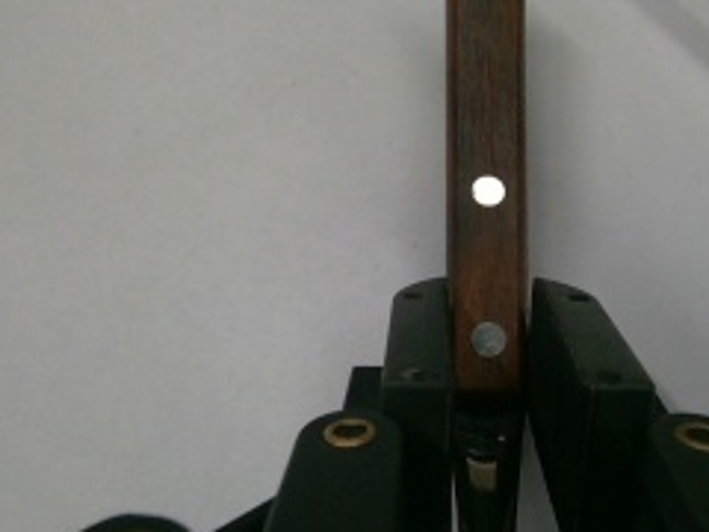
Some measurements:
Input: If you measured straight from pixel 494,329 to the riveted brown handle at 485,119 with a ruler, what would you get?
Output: 1.2 in
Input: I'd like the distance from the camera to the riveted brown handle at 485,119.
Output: 3.7 in
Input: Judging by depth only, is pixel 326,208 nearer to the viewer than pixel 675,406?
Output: no
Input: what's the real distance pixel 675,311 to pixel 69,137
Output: 5.4 in
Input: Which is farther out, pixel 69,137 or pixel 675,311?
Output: pixel 69,137
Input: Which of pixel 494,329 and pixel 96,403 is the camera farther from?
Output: pixel 96,403
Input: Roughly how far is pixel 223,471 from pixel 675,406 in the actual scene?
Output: 3.2 in
